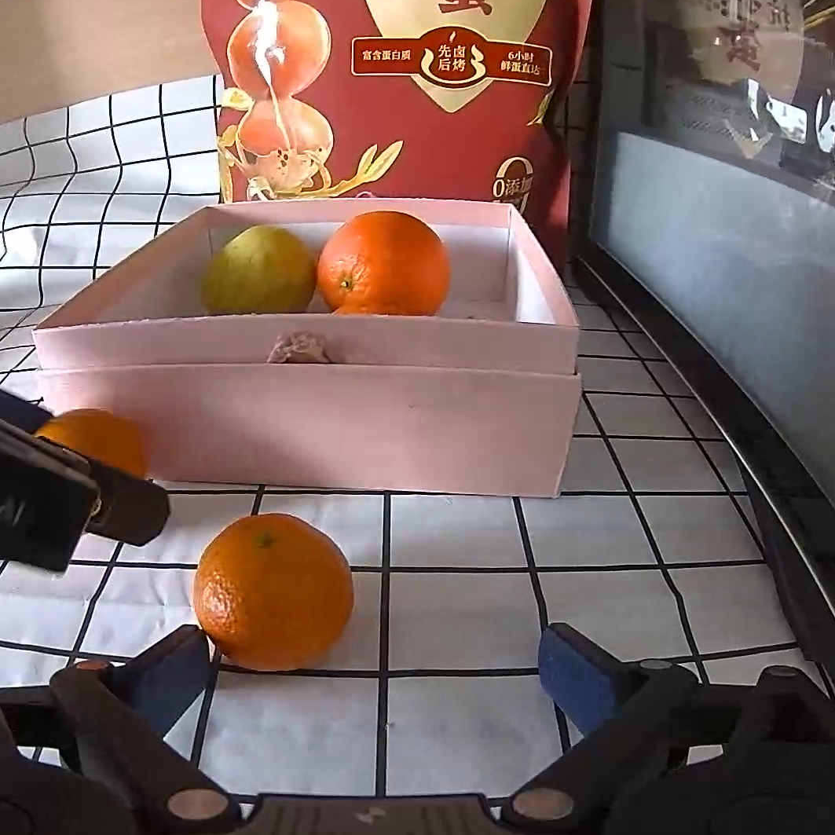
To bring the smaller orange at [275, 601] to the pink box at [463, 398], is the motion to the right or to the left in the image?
Right
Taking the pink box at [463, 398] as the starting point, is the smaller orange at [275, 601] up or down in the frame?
Down
